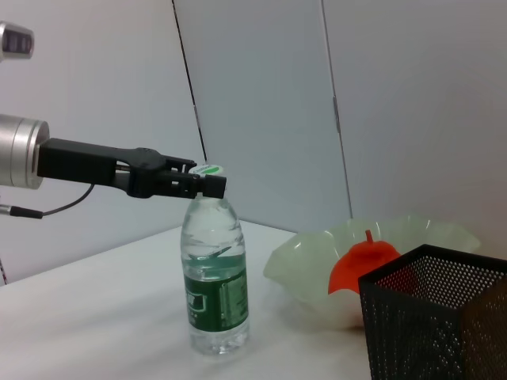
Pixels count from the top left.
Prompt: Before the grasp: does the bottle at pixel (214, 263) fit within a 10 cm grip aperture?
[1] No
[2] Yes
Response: [2] Yes

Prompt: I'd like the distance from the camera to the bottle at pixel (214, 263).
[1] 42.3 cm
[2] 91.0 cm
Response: [1] 42.3 cm

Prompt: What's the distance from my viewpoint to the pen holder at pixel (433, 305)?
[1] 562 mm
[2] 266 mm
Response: [2] 266 mm

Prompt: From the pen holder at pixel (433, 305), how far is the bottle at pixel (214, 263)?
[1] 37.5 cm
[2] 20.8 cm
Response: [2] 20.8 cm

